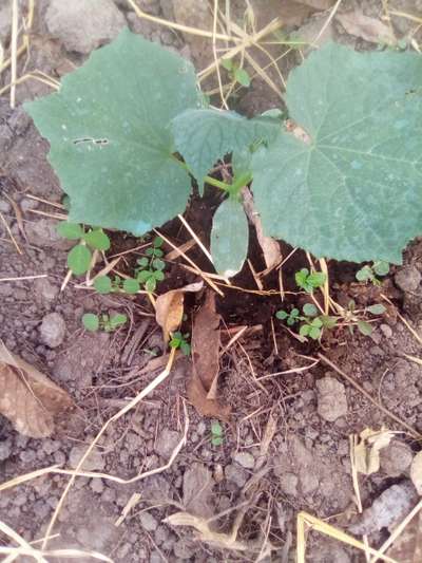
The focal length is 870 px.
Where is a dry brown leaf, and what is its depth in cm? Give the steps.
Pixel: (206, 361)
Opposite edges: (207, 293), (207, 415)
Size in the image = 415 - 293 = 122 px
Real size ≈ 5.6 cm
Distance = focal length × real size / size in the image = 870 × 5.6 / 122 = 39.9 cm
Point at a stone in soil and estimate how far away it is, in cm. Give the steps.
Pixel: (387, 509)
Opposite edges: (352, 532), (414, 488)
Size in the image = √((414 - 352)² + (532 - 488)²) = 76 px
Real size ≈ 3.4 cm
Distance = focal length × real size / size in the image = 870 × 3.4 / 76 = 38.9 cm
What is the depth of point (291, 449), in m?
0.40
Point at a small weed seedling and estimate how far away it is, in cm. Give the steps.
Pixel: (141, 274)
Opposite edges: (99, 293), (162, 255)
Size in the image = √((162 - 99)² + (293 - 255)²) = 74 px
Real size ≈ 3.4 cm
Distance = focal length × real size / size in the image = 870 × 3.4 / 74 = 40.0 cm
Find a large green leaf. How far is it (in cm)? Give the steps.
Pixel: (120, 133)
Opposite edges: (114, 226), (127, 32)
Size in the image = √((127 - 114)² + (226 - 32)²) = 194 px
Real size ≈ 8.3 cm
Distance = focal length × real size / size in the image = 870 × 8.3 / 194 = 37.2 cm
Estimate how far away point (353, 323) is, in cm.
41.0
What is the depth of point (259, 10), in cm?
43.2
